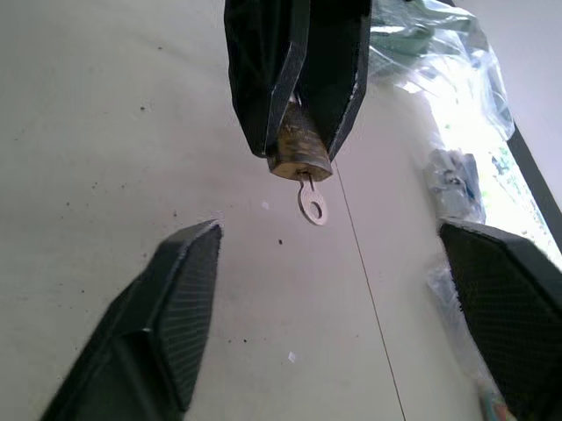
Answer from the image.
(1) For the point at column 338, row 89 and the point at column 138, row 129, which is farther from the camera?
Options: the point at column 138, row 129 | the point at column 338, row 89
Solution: the point at column 138, row 129
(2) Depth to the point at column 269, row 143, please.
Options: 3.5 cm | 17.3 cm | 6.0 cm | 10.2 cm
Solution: 10.2 cm
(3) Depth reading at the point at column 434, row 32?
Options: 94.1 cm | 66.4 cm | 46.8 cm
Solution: 46.8 cm
